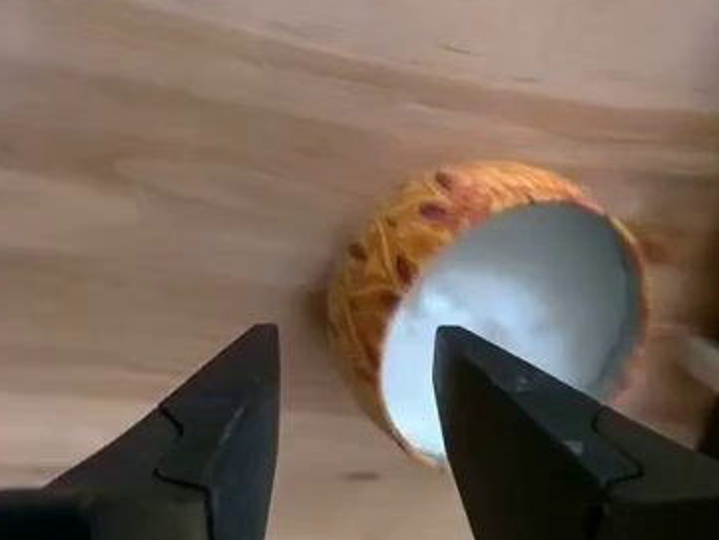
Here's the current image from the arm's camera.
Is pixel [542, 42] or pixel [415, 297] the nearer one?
pixel [415, 297]

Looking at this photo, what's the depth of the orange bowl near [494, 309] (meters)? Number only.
0.139

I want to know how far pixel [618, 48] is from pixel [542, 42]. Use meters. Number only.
0.021

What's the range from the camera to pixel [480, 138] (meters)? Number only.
0.156

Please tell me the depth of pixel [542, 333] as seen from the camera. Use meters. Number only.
0.146

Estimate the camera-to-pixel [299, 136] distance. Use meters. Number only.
0.141

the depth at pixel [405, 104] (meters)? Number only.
0.147

